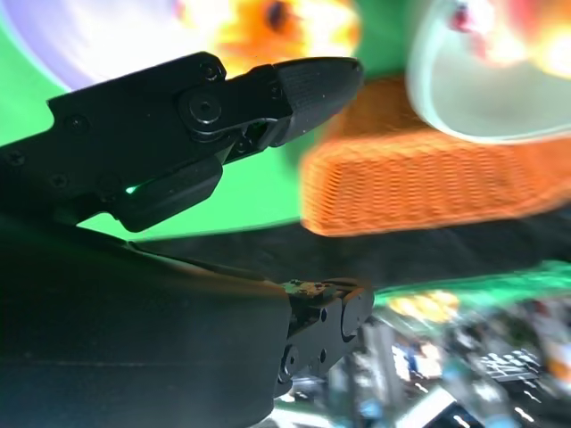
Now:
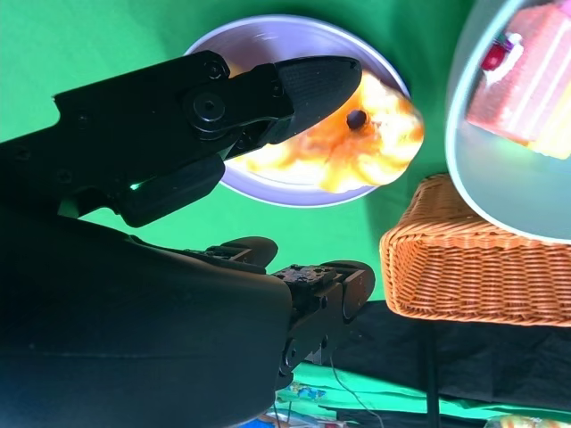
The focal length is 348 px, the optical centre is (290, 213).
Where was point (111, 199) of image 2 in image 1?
on the gripper
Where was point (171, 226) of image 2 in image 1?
hidden
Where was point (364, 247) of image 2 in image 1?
[277, 170]
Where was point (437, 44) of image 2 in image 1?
out of view
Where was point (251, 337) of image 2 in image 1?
on the gripper
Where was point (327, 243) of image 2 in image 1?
[238, 170]
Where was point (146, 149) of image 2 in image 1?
on the gripper
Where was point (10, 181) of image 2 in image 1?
on the gripper
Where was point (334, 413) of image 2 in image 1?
hidden
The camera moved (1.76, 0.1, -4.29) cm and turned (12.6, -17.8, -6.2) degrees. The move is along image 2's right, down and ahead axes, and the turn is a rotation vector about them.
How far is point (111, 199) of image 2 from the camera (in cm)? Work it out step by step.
Match in image 1: it moves with the camera, so can't triangulate
Depth ≈ 7.0 cm
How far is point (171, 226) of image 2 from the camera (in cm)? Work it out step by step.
Match in image 1: hidden, so can't triangulate
Depth ≈ 47.0 cm
